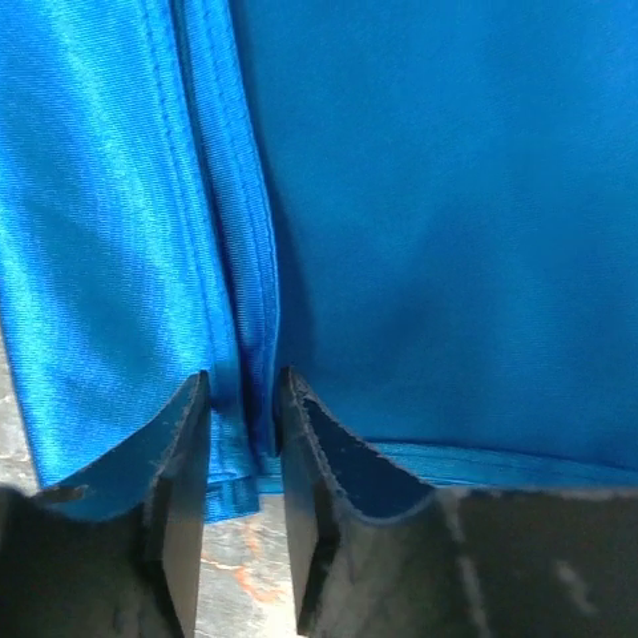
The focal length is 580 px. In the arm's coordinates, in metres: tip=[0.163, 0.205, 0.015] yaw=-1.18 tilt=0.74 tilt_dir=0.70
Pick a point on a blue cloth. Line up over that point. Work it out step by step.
Blue cloth: at (354, 189)
Spot straight below the gripper: (244, 385)
Error right in the image ≈ 0.026 m
Error up in the image ≈ 0.050 m
Image right, in the arm's axes = (cos(yaw), sin(yaw)) = (cos(-1.18), sin(-1.18)) = (0.381, -0.925)
Image up, in the arm's axes = (-sin(yaw), cos(yaw)) = (0.925, 0.381)
Move = error right · image right + error up · image up = 0.026 · (0.381, -0.925) + 0.050 · (0.925, 0.381) = (0.056, -0.005) m
New position = tip + move = (0.163, 0.205) + (0.056, -0.005) = (0.219, 0.200) m
Length of the move = √(0.056² + (-0.005)²) = 0.056 m
Lined up before moving (within 0.02 m)? 0.056 ≥ 0.02, so no
